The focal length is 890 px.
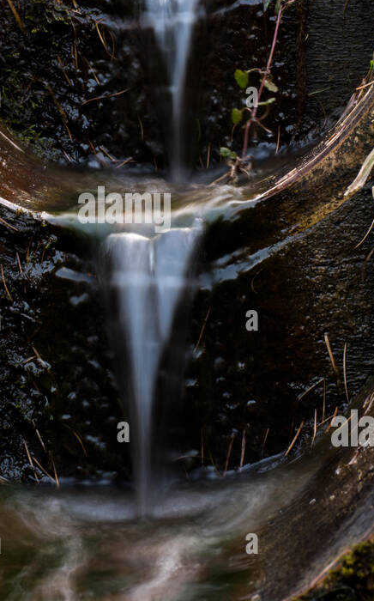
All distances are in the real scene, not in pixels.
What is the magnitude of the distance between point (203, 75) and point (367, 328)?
5.14 feet

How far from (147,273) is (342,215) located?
695mm

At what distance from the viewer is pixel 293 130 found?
12.7 ft

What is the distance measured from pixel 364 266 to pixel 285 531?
935mm

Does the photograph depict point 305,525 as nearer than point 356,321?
Yes

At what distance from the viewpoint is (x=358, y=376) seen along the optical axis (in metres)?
3.06

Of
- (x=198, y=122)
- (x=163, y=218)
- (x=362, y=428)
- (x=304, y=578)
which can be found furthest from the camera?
(x=198, y=122)

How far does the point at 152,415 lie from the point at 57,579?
735 millimetres

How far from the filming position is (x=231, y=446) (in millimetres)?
3207

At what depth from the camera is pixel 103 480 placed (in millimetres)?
3200

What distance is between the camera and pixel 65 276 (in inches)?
125

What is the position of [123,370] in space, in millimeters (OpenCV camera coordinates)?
(-225, 248, 3181)

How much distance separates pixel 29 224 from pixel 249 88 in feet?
4.41

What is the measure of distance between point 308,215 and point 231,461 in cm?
90

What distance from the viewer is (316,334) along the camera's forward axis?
10.1 ft

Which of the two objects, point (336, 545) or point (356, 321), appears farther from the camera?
point (356, 321)

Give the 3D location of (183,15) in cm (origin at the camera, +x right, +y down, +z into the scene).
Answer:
(-1, -128, 396)

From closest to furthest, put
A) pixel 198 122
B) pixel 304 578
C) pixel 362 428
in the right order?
1. pixel 304 578
2. pixel 362 428
3. pixel 198 122

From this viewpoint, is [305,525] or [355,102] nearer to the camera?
[305,525]

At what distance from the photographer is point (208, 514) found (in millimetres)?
2982

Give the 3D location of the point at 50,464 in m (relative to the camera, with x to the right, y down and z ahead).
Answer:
(-0.49, 0.58, 3.19)

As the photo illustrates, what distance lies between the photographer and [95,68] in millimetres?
4036

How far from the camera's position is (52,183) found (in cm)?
365
